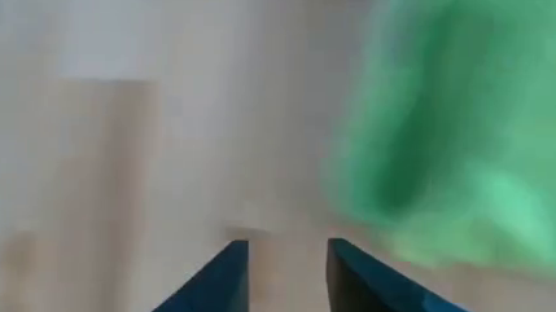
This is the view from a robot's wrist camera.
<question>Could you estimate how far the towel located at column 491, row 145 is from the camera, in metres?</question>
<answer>0.143</answer>
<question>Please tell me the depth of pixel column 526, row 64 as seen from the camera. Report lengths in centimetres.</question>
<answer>14.5</answer>
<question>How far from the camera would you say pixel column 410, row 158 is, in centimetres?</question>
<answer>14.8</answer>
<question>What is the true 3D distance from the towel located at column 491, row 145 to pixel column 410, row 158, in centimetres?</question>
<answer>2.6</answer>
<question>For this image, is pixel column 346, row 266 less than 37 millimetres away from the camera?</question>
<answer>no</answer>
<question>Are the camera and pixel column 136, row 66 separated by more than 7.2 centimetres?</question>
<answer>yes</answer>
